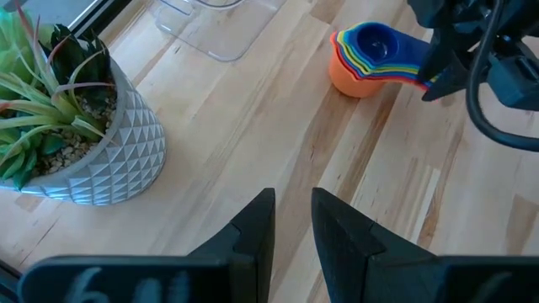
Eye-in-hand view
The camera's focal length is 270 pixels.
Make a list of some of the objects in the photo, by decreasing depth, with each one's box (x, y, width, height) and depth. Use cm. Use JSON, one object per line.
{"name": "clear plastic tray", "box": [155, 0, 131, 61], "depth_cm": 39.6}
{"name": "potted succulent plant", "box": [0, 7, 165, 198], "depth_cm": 19.2}

